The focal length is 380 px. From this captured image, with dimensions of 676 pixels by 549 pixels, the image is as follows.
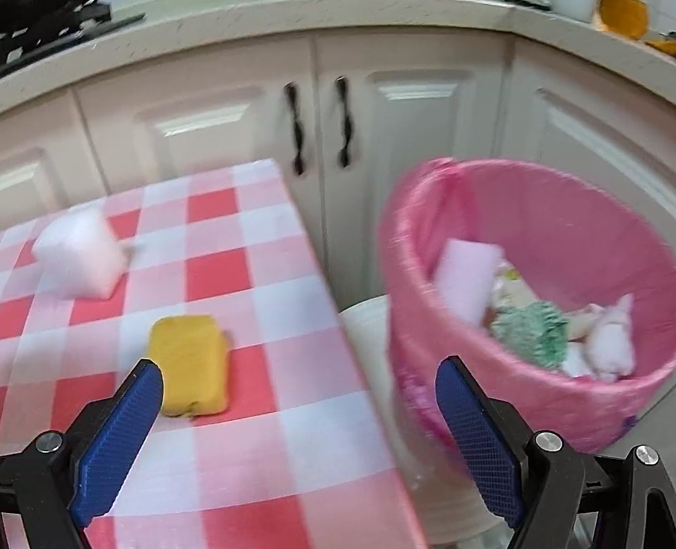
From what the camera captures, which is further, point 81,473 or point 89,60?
point 89,60

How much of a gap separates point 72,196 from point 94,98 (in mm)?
147

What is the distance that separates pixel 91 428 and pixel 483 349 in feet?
0.532

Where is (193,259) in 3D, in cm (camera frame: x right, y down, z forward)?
(-13.1, -1.3, 32.9)

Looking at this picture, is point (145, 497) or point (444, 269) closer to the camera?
point (145, 497)

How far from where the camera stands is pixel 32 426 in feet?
0.648

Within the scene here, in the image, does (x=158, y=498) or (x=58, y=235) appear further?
(x=58, y=235)

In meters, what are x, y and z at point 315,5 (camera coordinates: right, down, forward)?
(-0.018, -0.288, 0.335)

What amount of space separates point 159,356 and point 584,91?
1.695 feet

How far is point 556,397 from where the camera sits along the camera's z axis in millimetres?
154

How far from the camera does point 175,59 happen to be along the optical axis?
0.352 meters

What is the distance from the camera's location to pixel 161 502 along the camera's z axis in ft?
0.581

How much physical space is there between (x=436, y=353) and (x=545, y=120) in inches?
16.49

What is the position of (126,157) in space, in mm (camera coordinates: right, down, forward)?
(-267, -150, 415)

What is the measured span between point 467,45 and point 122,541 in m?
0.627

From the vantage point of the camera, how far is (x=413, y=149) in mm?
536

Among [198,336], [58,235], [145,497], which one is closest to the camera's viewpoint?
[145,497]

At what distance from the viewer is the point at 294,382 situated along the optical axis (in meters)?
0.242

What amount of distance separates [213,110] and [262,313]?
0.921 feet

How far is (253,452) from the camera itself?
0.205 m

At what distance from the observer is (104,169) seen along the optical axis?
414mm

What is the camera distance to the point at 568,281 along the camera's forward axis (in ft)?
1.127

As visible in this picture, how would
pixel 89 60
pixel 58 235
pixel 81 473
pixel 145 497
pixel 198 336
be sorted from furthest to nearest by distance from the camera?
pixel 89 60
pixel 58 235
pixel 198 336
pixel 145 497
pixel 81 473
